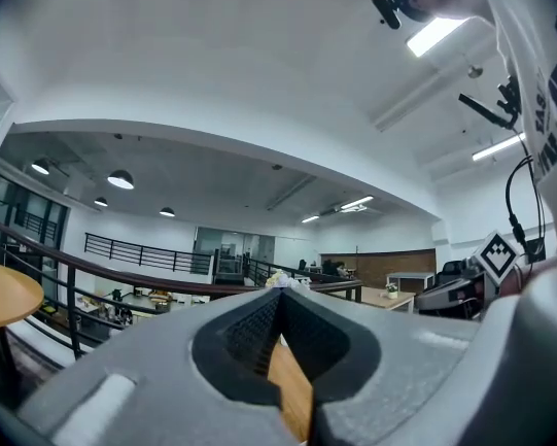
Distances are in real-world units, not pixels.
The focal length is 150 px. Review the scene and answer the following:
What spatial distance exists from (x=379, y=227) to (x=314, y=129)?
4633 mm

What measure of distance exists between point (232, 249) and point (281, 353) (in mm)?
6284

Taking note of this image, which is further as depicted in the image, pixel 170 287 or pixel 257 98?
pixel 257 98

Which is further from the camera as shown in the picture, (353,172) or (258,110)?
(353,172)

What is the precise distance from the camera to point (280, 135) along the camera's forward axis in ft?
4.55

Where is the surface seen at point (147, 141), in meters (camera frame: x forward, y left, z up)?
(2.861, 3.211, 1.923)

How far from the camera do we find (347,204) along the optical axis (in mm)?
4586

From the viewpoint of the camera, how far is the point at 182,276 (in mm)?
5816

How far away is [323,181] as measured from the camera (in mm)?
4488

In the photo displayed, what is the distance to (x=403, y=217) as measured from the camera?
4.10 meters

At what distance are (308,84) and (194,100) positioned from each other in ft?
5.30

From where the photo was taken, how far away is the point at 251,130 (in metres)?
1.27

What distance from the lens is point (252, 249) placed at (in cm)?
690.6

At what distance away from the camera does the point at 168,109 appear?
1008mm

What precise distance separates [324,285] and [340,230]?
212.96 inches

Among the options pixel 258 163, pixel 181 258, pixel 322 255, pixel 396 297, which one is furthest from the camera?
pixel 322 255

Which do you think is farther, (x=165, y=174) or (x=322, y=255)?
(x=322, y=255)

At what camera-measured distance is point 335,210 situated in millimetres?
5027

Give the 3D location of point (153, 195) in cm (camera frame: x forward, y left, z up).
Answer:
(531.8, 506.2, 105.5)

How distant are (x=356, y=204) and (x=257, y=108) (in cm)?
407.4

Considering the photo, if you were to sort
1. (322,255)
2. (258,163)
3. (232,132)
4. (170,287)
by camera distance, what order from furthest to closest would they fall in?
(322,255), (258,163), (232,132), (170,287)

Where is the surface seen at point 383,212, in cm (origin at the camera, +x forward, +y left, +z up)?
(472.5, -361.4, 31.6)

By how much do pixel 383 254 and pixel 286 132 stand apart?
5.06 m
